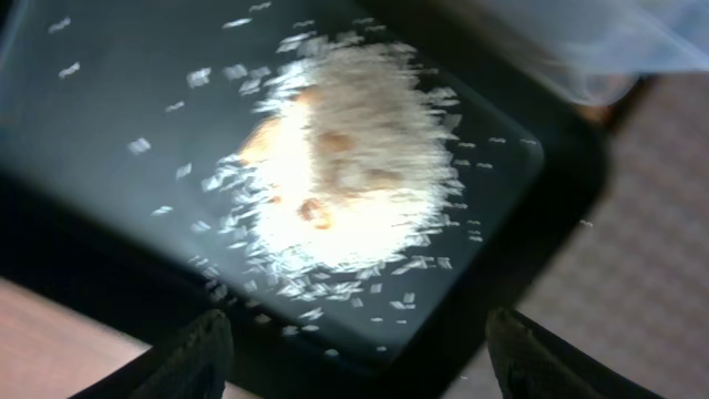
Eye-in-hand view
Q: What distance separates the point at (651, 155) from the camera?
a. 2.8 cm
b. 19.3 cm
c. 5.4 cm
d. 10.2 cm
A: b
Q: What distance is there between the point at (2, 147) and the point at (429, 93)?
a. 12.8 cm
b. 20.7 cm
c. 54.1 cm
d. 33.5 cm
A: b
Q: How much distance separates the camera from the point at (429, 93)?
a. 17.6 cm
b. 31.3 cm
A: a
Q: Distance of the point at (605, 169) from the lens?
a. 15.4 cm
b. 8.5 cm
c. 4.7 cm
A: a
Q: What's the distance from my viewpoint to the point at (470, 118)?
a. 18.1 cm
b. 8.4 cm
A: a
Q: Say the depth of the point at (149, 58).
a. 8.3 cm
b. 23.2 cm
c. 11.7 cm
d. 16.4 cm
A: d
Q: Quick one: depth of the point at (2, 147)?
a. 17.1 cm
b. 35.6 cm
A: a
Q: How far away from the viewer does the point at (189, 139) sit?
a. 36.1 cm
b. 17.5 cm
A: b
